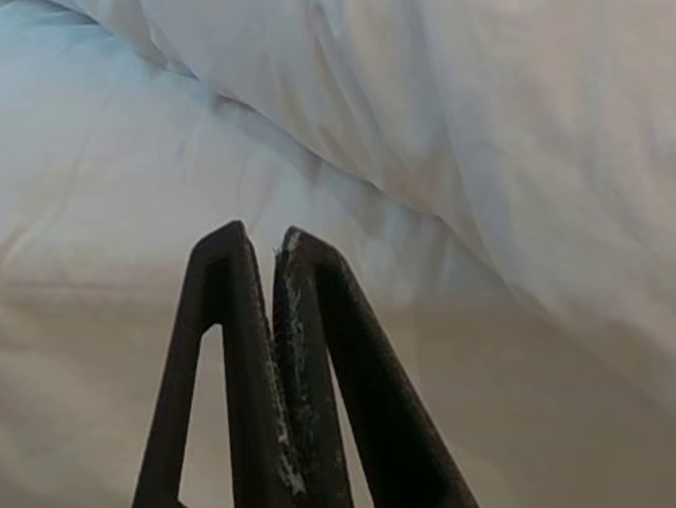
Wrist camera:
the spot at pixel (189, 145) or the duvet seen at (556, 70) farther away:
The spot at pixel (189, 145).
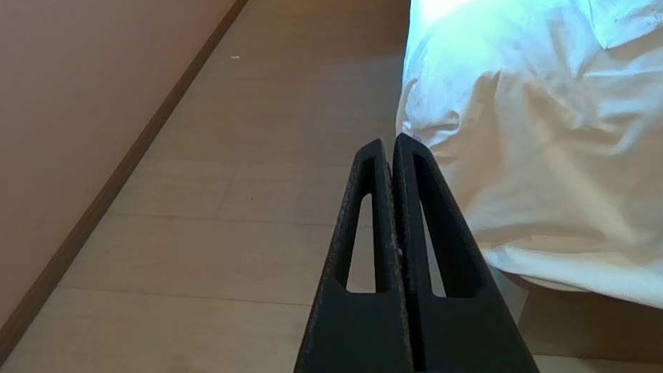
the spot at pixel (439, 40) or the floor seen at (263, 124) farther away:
The floor seen at (263, 124).
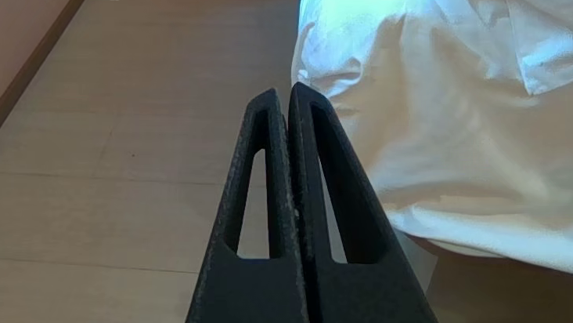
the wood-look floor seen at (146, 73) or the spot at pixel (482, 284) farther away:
The wood-look floor seen at (146, 73).
